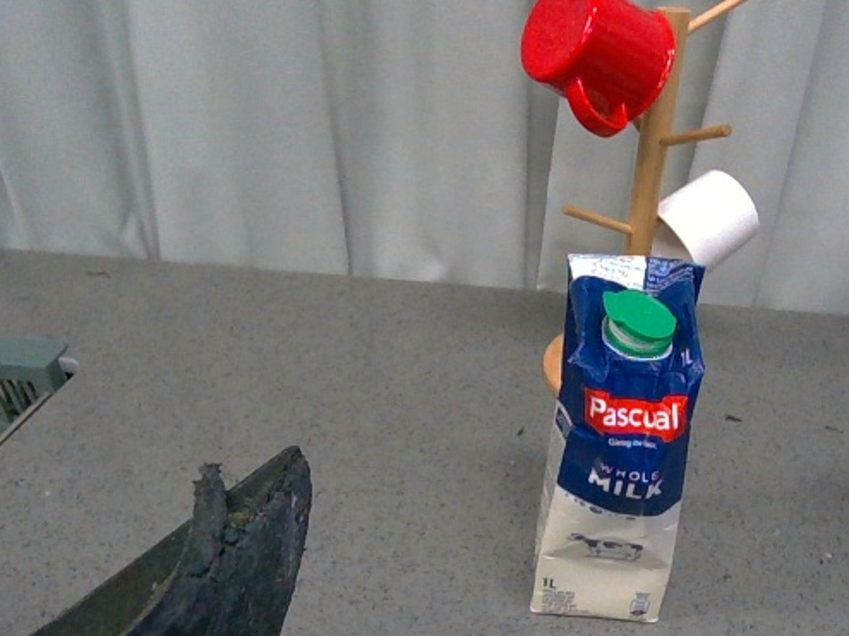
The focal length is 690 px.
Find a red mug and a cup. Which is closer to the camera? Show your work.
Red mug: at (602, 50), depth ~ 39.9 cm
Cup: at (709, 216), depth ~ 50.9 cm
Comparison: 39.9 < 50.9
Answer: red mug
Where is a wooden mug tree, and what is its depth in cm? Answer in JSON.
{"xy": [656, 124], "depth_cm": 46.6}
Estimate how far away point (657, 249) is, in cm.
53.7
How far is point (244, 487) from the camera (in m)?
0.086
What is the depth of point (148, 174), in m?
0.675
